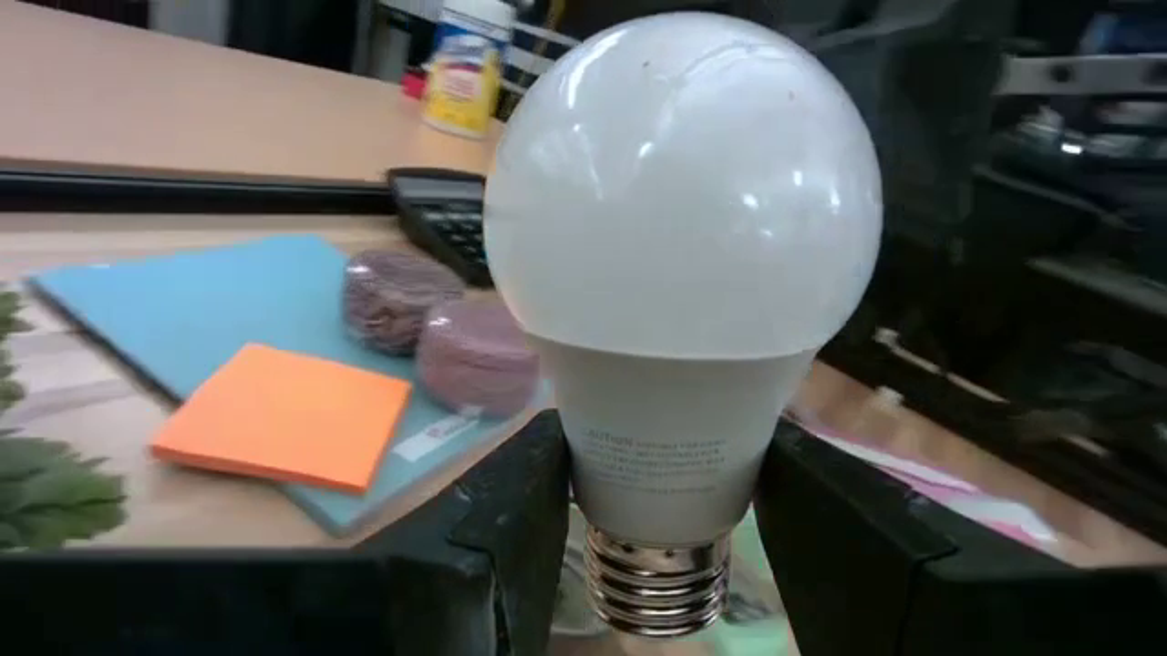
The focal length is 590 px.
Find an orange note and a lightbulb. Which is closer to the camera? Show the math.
Orange note: pixel (289, 418), depth ≈ 23.6 cm
Lightbulb: pixel (686, 203), depth ≈ 6.4 cm
Depths: 6.4 < 23.6
Answer: lightbulb
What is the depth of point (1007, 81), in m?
0.166
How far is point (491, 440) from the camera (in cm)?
27.8
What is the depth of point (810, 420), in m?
0.430
